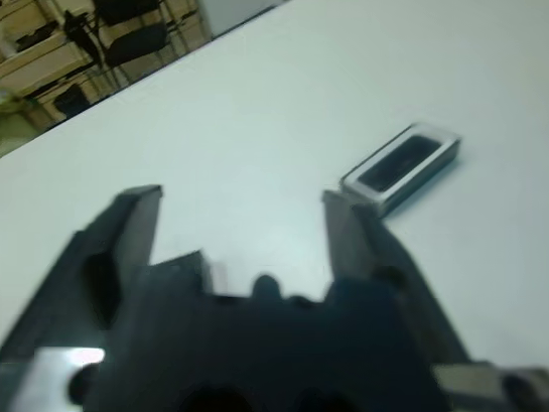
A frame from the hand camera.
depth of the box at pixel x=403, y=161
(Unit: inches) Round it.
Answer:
Approximately 11 inches.
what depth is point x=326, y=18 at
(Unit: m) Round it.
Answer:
Looks like 0.60 meters.
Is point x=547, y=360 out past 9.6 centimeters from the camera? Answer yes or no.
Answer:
yes
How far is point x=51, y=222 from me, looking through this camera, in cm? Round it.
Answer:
38 centimeters, roughly.
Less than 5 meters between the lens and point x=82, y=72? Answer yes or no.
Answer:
yes
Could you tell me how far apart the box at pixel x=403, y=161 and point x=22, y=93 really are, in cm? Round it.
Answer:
Straight line: 275 centimeters.
